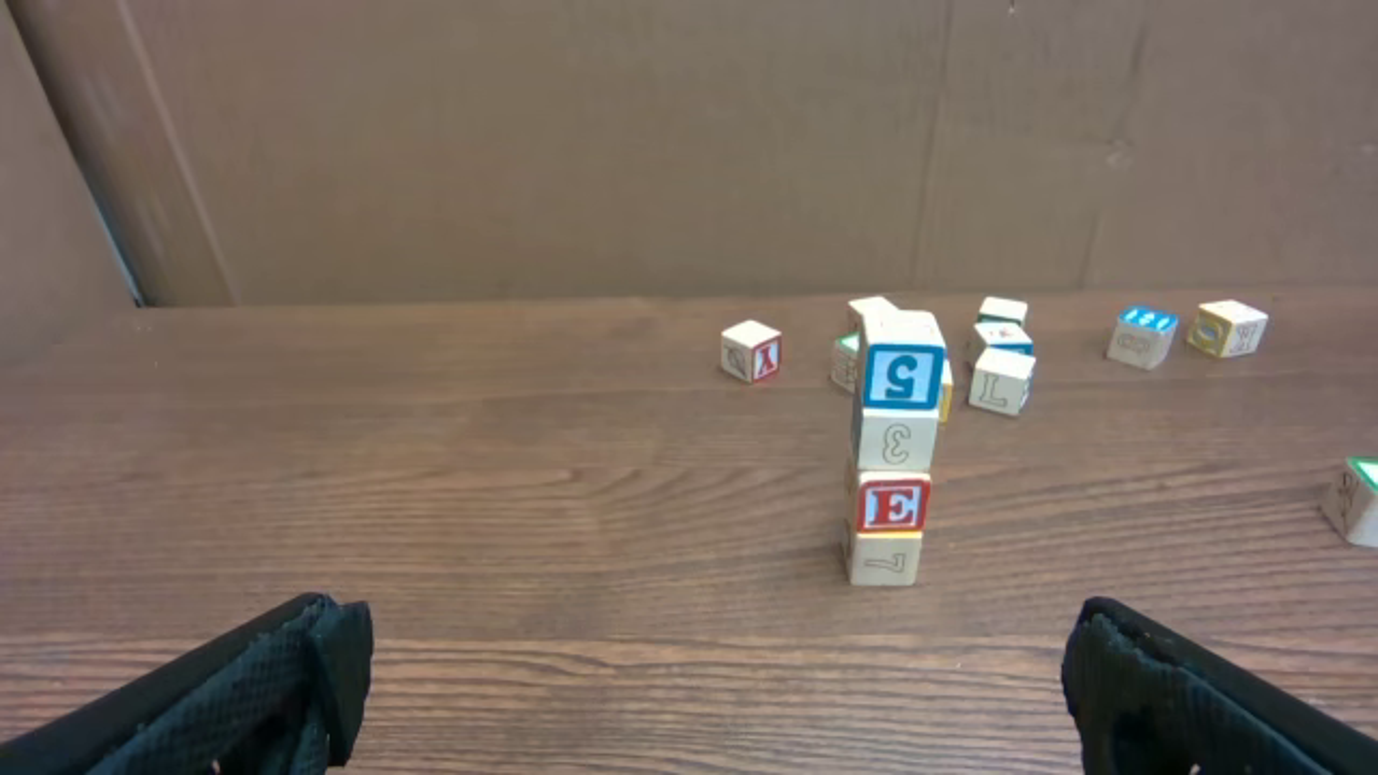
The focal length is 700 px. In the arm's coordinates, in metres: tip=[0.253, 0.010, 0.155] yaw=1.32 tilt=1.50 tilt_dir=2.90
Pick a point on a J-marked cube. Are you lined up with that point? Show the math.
J-marked cube: at (748, 341)
Where the gripper would land, going straight down: below the image
Error right in the image: about 0.033 m
Error up in the image: about 0.359 m
Image right, in the arm's axes = (cos(yaw), sin(yaw)) = (cos(1.32), sin(1.32)) = (0.248, 0.969)
Image up, in the arm's axes = (-sin(yaw), cos(yaw)) = (-0.969, 0.248)
Move = error right * image right + error up * image up = 0.033 * (0.248, 0.969) + 0.359 * (-0.969, 0.248) = (-0.340, 0.121) m
Goal = tip + move = (0.253, 0.010) + (-0.340, 0.121) = (-0.087, 0.131) m
Length of the move = sqrt((-0.340)^2 + 0.121^2) = 0.361 m
Lined up (within 0.02 m)? 0.361 >= 0.02, so no
